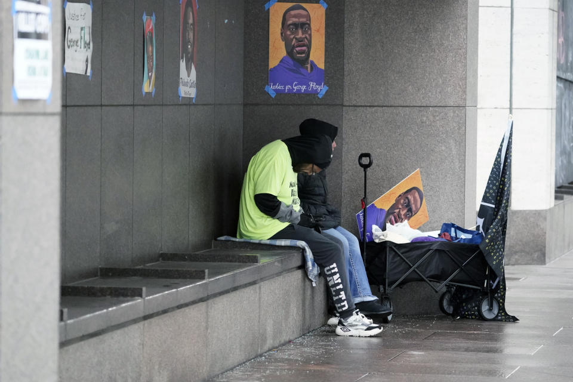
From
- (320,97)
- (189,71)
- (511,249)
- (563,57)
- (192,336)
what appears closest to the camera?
(192,336)

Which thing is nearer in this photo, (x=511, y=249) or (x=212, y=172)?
(x=212, y=172)

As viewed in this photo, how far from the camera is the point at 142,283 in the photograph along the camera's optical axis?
474 inches

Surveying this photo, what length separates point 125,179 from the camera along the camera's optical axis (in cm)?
1346

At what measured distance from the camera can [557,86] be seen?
33.0m

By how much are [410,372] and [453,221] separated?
5940 mm

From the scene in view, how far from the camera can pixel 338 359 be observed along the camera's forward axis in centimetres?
1408

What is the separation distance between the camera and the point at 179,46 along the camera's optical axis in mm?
15234

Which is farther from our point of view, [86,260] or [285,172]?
[285,172]

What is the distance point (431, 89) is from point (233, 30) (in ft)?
7.19

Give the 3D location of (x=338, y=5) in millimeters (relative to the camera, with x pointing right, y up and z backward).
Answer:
(485, 1725, -18562)

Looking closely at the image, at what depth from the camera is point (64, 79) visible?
463 inches

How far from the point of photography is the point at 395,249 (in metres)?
17.5

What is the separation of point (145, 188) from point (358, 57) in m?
4.96

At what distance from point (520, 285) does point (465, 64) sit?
499 centimetres

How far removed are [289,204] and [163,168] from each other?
169cm

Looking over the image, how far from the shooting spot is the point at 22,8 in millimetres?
7039

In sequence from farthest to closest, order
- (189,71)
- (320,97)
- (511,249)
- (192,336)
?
(511,249) → (320,97) → (189,71) → (192,336)

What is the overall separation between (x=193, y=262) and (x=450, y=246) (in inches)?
148

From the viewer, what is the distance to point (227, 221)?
17.5 meters

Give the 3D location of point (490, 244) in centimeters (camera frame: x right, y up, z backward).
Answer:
(178, -46, -1737)

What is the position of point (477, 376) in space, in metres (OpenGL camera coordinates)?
(1.23, -1.19, -12.90)

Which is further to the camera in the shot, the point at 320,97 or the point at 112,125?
the point at 320,97
